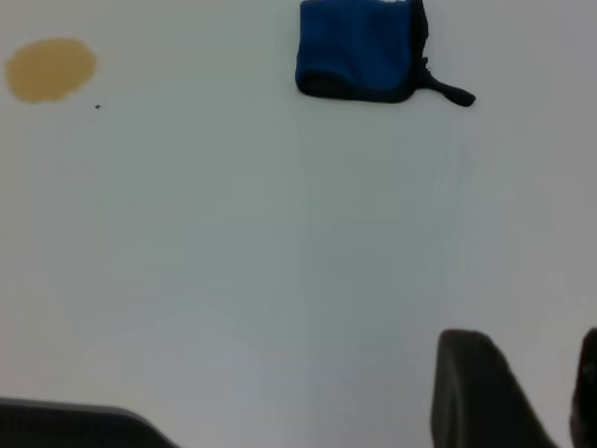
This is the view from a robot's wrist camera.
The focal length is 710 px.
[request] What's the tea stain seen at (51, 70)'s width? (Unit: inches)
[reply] 3.1 in
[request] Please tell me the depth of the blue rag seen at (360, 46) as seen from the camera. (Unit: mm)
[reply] 613 mm
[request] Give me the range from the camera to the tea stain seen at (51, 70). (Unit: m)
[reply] 0.619 m
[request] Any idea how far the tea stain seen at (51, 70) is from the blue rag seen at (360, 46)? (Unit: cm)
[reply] 26.9 cm
